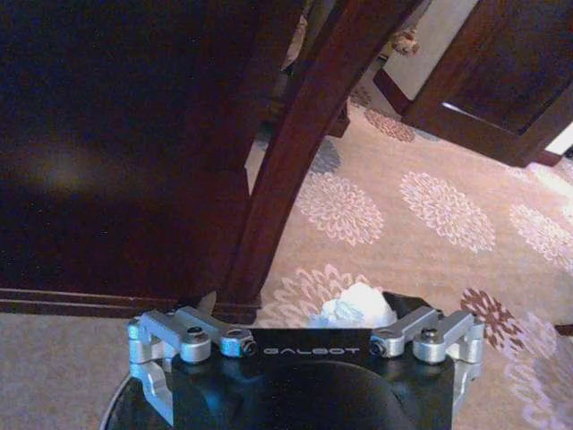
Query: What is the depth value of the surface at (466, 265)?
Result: 119.6cm
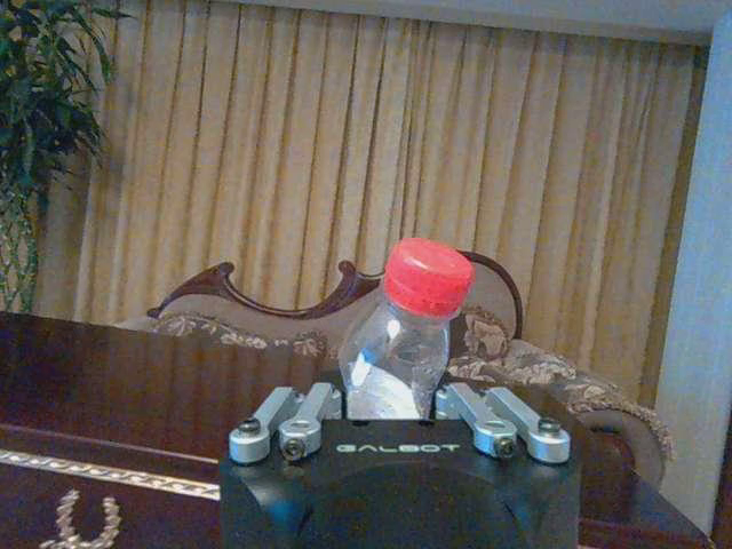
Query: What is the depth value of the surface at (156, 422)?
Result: 50.8cm
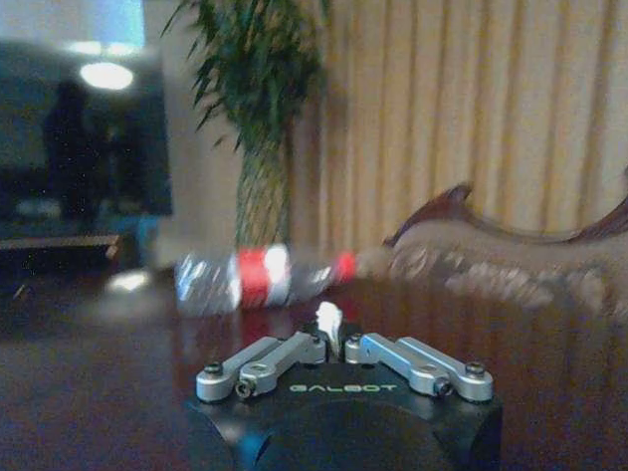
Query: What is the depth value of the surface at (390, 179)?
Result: 238.0cm
